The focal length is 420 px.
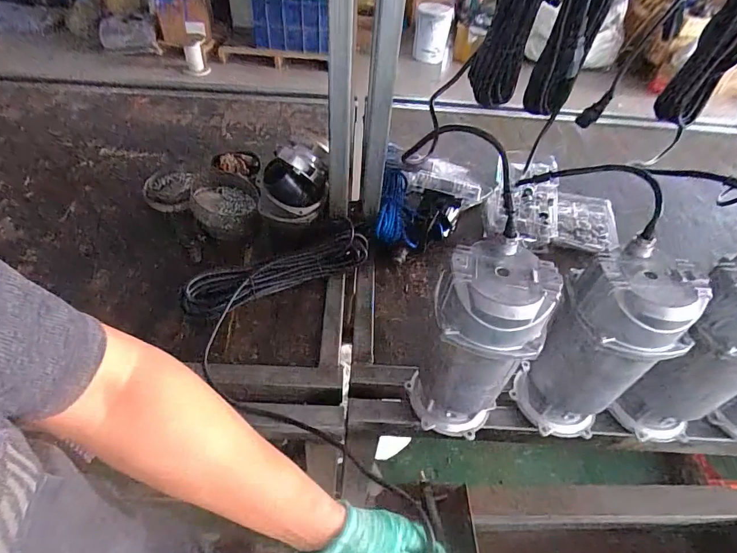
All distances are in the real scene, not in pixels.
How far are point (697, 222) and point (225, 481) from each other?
124.6cm

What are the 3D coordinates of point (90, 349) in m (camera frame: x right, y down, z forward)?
(-0.210, 0.055, 0.317)

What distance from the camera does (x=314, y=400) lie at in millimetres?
698

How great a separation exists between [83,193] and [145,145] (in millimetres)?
280

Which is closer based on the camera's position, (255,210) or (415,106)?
(255,210)

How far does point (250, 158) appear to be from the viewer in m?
1.02

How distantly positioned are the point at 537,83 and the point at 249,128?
0.82 m

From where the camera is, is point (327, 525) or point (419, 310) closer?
point (327, 525)

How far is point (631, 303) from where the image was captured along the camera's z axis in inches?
18.42

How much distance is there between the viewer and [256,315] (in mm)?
776

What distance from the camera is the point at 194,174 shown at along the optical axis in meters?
1.00

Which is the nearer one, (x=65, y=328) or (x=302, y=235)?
(x=65, y=328)

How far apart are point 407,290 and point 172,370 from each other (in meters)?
0.52

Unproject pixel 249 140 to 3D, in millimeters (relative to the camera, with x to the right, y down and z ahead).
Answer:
(-335, -382, 1181)

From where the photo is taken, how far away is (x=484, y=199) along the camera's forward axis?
104.3 cm

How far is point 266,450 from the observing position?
15.47 inches

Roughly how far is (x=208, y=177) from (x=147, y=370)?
74.2 centimetres

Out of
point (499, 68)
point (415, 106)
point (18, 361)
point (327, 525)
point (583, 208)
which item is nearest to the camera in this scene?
point (18, 361)

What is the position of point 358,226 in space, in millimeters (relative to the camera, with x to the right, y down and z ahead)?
(-20, -99, 845)

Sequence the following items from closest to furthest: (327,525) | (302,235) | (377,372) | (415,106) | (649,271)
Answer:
(327,525) < (649,271) < (377,372) < (302,235) < (415,106)

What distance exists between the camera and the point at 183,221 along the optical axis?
0.91 metres

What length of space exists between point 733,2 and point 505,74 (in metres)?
0.29

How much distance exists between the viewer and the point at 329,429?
2.090 ft
